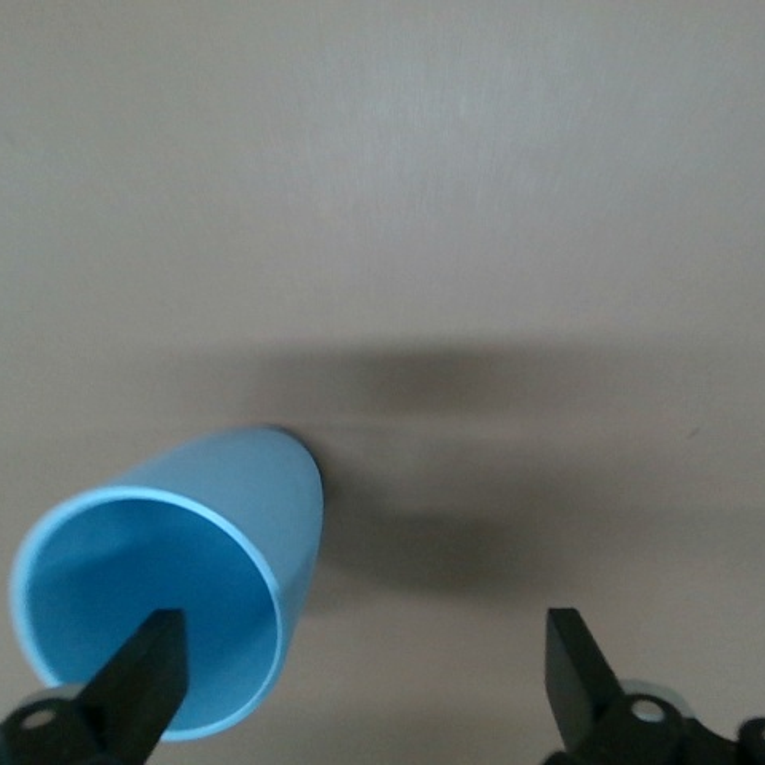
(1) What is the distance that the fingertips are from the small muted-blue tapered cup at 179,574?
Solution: Approx. 4 inches
